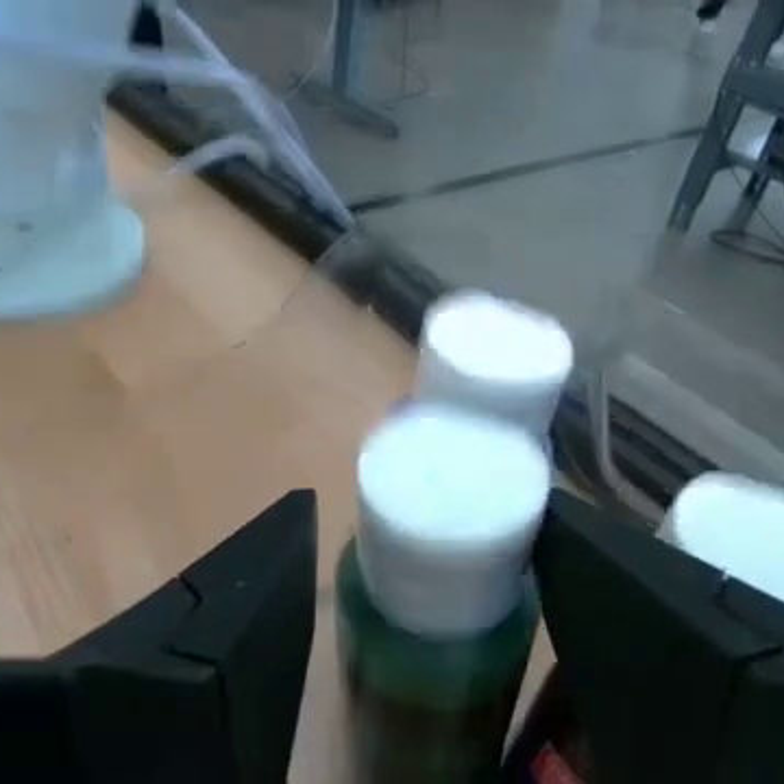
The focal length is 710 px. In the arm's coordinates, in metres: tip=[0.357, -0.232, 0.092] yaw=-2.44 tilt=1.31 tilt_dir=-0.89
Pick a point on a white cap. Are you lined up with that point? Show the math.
White cap: at (454, 467)
Where the gripper would land, going straight down: (423, 518)
Error right in the picture ≈ 0.001 m
Error up in the picture ≈ -0.006 m (measured in the arm's xy plane; from this camera angle, the point appears above the landing spot)
Picture right, in the arm's axes = (cos(yaw), sin(yaw)) = (cos(-2.44), sin(-2.44)) = (-0.764, -0.645)
Picture up, in the arm's axes = (-sin(yaw), cos(yaw)) = (0.645, -0.764)
Move = error right × picture right + error up × picture up = 0.001 × (-0.764, -0.645) + (-0.006) × (0.645, -0.764) = (-0.005, 0.004) m
New position = tip + move = (0.357, -0.232) + (-0.005, 0.004) = (0.352, -0.228) m
Length of the move = √((-0.005)² + 0.004²) = 0.006 m
Lined up (within 0.02 m)? 0.006 < 0.02, so yes
